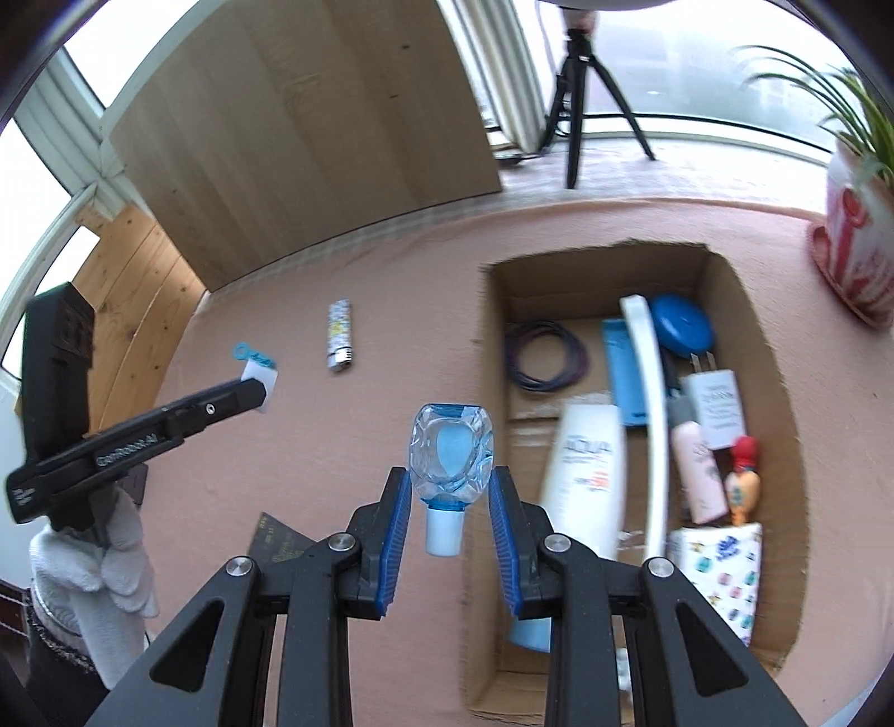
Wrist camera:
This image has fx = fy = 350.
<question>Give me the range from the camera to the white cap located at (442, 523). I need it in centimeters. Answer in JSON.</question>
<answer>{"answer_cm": 10.8}</answer>
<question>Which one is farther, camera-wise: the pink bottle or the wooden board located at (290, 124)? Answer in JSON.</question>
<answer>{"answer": "wooden board"}</answer>
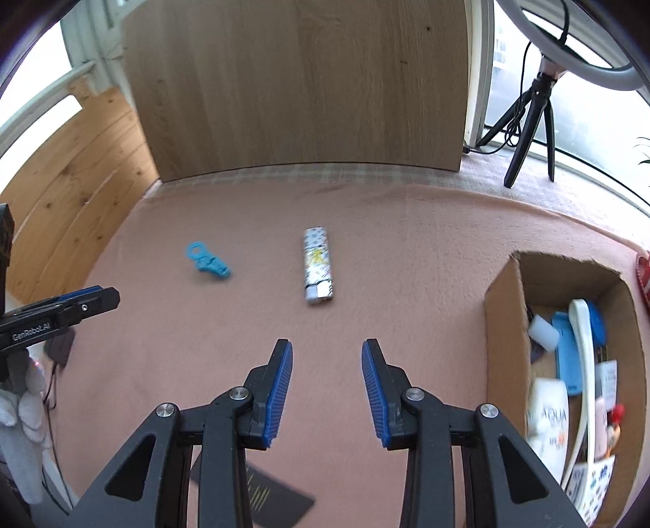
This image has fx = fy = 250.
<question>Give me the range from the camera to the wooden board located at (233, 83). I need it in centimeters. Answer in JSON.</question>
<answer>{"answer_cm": 25.9}</answer>
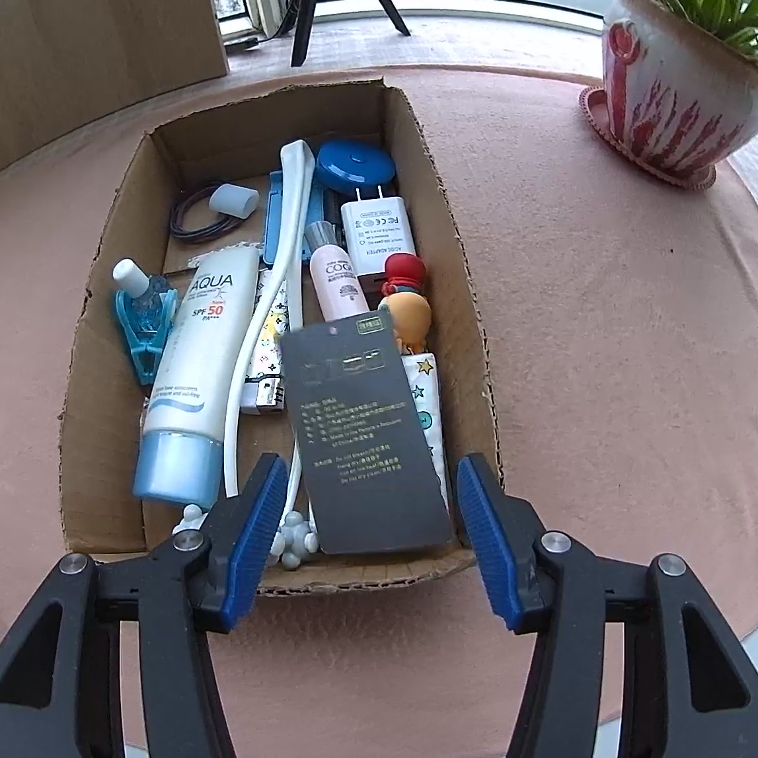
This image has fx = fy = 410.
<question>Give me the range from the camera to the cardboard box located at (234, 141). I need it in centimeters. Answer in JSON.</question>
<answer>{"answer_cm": 23.6}</answer>
